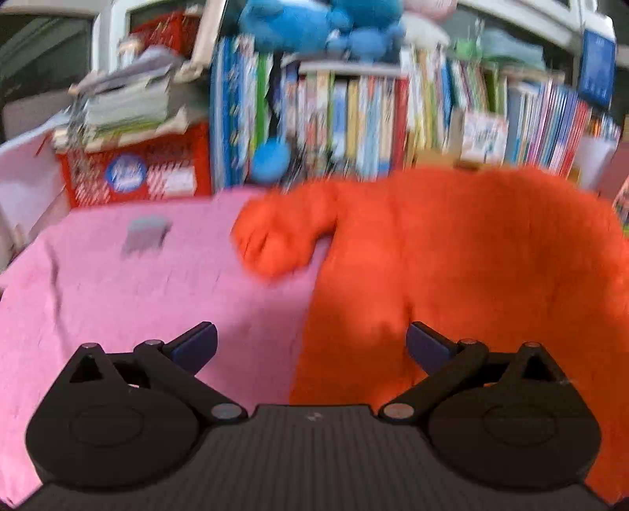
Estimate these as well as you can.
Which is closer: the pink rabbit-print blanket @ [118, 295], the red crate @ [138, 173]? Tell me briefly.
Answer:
The pink rabbit-print blanket, I think.
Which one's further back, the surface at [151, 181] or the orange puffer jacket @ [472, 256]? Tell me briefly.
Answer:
Looks like the surface at [151, 181].
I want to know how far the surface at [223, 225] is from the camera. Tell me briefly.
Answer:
Close to 0.437 metres.
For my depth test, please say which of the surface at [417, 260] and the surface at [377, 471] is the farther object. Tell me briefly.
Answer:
The surface at [417, 260], I'd say.
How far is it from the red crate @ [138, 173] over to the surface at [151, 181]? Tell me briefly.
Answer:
About 0.034 metres, straight-line.
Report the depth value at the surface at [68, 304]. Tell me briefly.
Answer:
0.265 metres.
